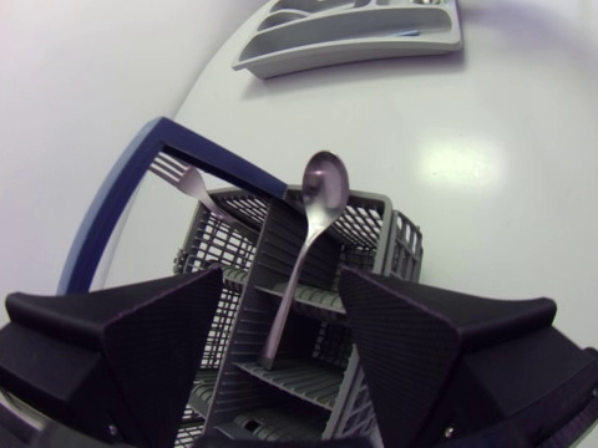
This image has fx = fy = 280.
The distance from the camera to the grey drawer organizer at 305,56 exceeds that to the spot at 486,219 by 15.1 centimetres.
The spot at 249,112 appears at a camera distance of 43.2 centimetres.
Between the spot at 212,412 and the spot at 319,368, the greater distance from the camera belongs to the spot at 319,368.
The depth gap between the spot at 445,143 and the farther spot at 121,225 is 30.6 centimetres.
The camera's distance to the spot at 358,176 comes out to 28.6 centimetres.
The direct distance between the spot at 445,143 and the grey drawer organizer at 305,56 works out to 23.6 centimetres.
